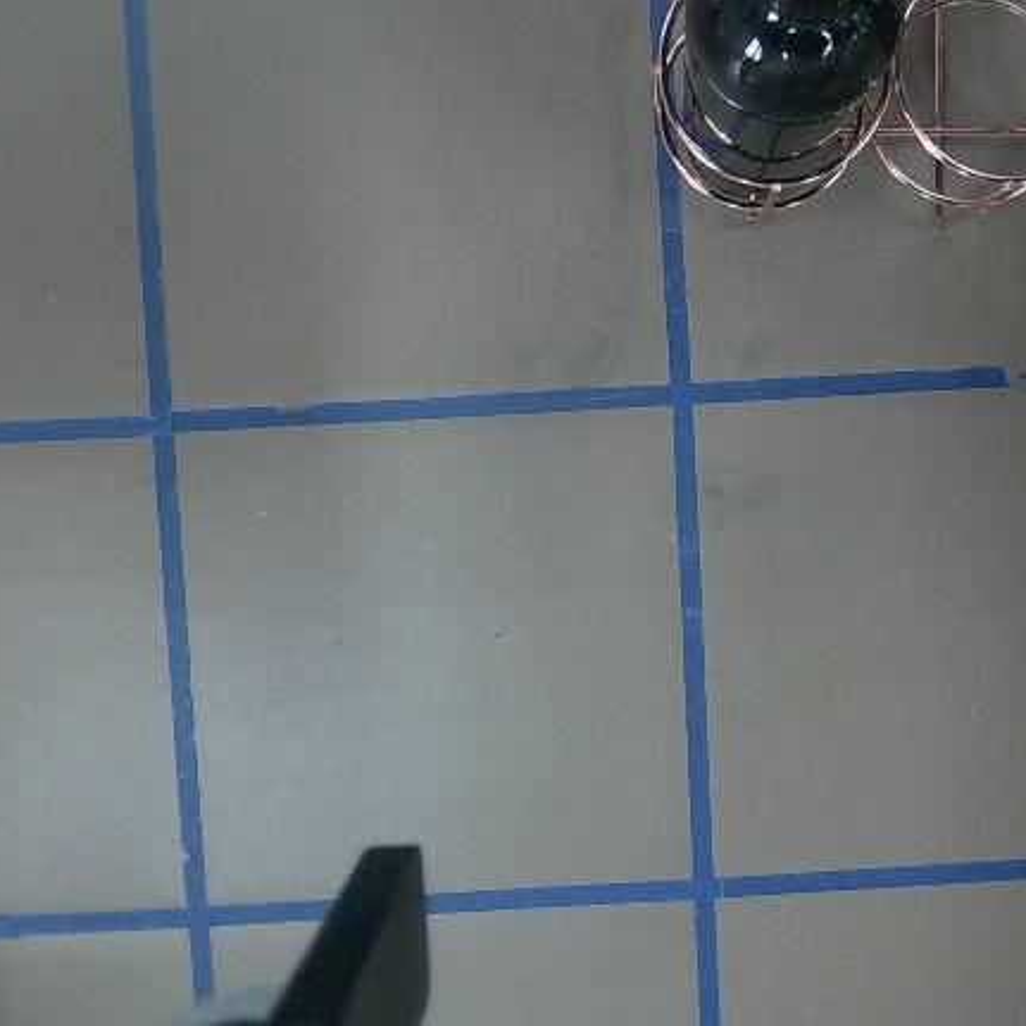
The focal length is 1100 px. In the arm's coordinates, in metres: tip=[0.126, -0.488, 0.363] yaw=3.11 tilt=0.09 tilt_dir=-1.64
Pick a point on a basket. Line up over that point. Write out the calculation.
Basket: at (998, 77)
Spot straight below the gripper: (699, 576)
Gap right in the image ≈ 0.144 m
Gap up in the image ≈ 0.232 m
Image right, in the arm's axes = (cos(yaw), sin(yaw)) = (cos(3.11), sin(3.11)) = (-1.000, 0.032)
Image up, in the arm's axes = (-sin(yaw), cos(yaw)) = (-0.032, -1.000)
Move = gap right · image right + gap up · image up = 0.144 · (-1.000, 0.032) + 0.232 · (-0.032, -1.000) = (-0.151, -0.227) m
Goal = tip + move = (0.126, -0.488) + (-0.151, -0.227) = (-0.025, -0.715) m
Length of the move = √((-0.151)² + (-0.227)²) = 0.273 m
Already lined up (within 0.02 m)? 0.273 ≥ 0.02, so no
